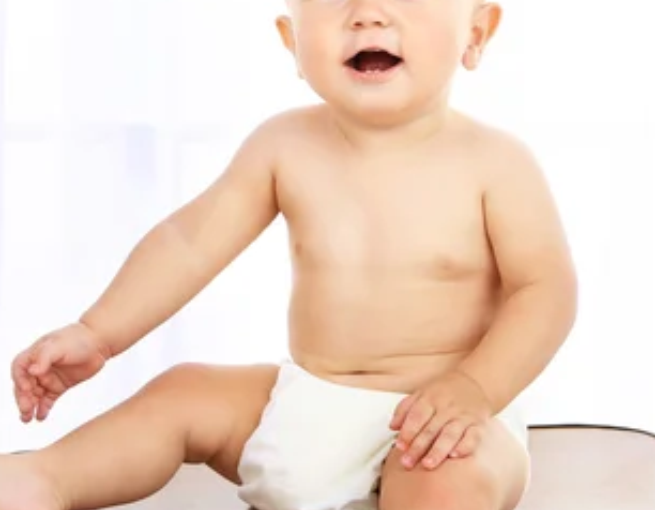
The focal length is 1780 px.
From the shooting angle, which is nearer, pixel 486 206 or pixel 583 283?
pixel 486 206

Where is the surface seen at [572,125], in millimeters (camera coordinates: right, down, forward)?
(288, -152, 2120)

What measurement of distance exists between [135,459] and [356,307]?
0.20 meters

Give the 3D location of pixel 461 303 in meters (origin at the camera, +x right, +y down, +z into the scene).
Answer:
(0.10, 0.04, 1.33)

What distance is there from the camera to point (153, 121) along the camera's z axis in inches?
79.0

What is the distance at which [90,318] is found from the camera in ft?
4.41

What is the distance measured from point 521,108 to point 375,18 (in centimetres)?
81

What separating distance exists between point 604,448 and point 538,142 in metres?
0.63

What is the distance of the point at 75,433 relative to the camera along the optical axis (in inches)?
50.8

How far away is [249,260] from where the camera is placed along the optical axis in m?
2.07

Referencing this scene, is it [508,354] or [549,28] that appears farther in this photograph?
[549,28]

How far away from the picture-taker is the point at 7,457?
4.05ft

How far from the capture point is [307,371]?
4.40ft

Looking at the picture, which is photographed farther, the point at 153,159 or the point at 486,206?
the point at 153,159

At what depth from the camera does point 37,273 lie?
2.03 meters

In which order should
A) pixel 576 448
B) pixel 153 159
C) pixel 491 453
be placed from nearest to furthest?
pixel 491 453
pixel 576 448
pixel 153 159

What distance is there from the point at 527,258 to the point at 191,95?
796mm

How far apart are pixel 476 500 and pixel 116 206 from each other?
914mm

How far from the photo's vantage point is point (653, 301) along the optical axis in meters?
2.14

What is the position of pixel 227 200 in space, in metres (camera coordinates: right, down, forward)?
(-0.08, -0.04, 1.38)

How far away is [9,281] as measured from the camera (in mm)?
2023

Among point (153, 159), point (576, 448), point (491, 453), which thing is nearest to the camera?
point (491, 453)

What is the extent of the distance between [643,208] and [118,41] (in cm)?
64
